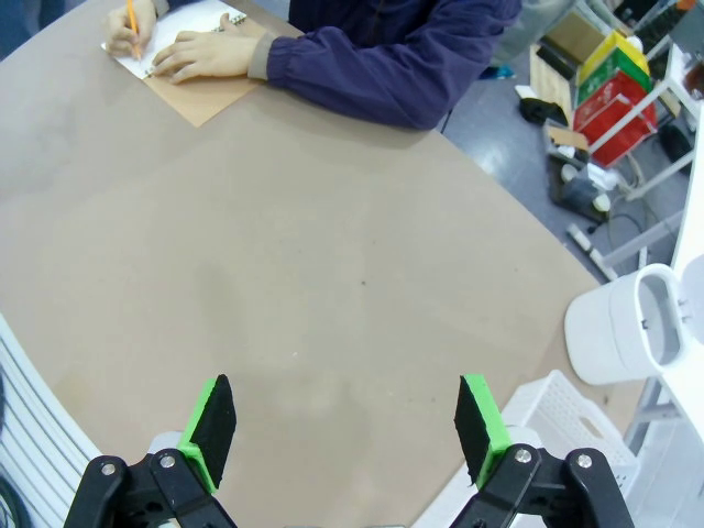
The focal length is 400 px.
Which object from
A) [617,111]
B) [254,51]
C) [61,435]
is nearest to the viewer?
[61,435]

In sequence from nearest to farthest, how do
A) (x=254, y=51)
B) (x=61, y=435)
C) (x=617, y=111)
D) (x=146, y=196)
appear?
1. (x=61, y=435)
2. (x=146, y=196)
3. (x=254, y=51)
4. (x=617, y=111)

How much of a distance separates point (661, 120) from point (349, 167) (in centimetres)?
245.0

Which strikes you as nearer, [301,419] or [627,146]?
[301,419]

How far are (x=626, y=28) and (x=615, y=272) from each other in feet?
5.839

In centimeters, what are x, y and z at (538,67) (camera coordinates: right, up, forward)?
(108.8, 119.9, 194.4)

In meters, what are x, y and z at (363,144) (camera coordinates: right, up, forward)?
(0.015, 0.170, 0.511)

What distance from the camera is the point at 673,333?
41.0 cm

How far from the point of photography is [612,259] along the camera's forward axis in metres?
1.566

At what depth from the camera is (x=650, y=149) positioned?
2.057m

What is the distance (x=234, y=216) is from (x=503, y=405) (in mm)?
389

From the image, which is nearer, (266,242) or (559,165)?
(266,242)

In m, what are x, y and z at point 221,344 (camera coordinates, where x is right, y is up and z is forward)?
(-0.137, -0.075, 0.400)

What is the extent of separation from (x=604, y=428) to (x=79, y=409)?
0.597 meters

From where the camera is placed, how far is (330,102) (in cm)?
49.1

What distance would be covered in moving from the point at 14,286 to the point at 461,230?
0.573 meters

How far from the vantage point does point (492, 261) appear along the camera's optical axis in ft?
1.631

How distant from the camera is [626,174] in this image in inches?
74.72

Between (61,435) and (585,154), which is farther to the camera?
(585,154)

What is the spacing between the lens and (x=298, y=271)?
1.449 ft

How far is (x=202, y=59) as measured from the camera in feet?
1.515

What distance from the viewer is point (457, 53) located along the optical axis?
0.456 metres

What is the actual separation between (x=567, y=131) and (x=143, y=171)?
6.516 ft
